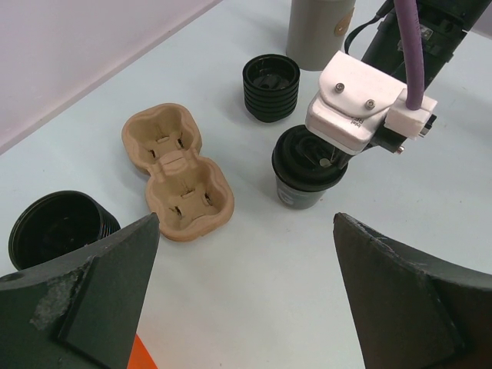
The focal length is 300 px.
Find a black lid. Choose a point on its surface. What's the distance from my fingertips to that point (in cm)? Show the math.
Where the fingertips would meet: at (244, 222), depth: about 14.9 cm
Black lid: at (301, 157), depth: about 35.3 cm
Forward = object depth - fingertip depth = 35.3 - 14.9 = 20.4 cm
Right of the fingertips: about 6.4 cm
Down from the fingertips: about -5.2 cm
Distance = sqrt(forward^2 + right^2 + down^2) = sqrt(20.4^2 + 6.4^2 + (-5.2)^2) = 22.0 cm
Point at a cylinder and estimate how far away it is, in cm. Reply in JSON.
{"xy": [320, 22], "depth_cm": 48.9}
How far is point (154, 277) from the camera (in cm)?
40.2
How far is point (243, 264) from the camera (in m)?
0.408
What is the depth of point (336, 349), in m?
0.361
